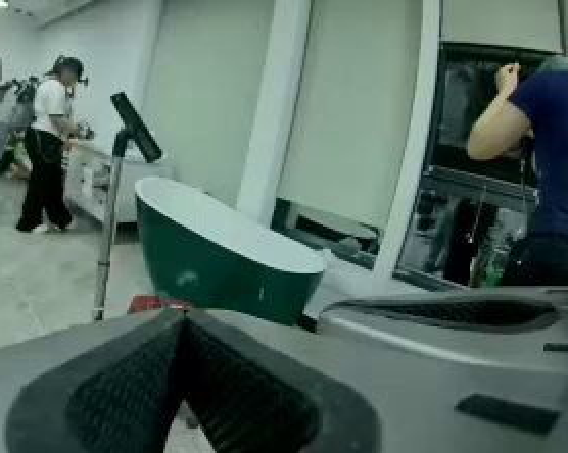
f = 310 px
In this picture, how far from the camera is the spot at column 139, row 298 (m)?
Somewhere near 1.031 meters.

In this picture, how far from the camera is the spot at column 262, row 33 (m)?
Somewhere near 2.200 meters.

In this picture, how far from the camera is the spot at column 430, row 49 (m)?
Somewhere near 1.577 meters.

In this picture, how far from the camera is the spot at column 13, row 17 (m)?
Somewhere near 2.925 meters.

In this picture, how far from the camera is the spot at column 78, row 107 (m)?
Somewhere near 3.208 meters.

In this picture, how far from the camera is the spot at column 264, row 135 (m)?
Somewhere near 2.119 meters.

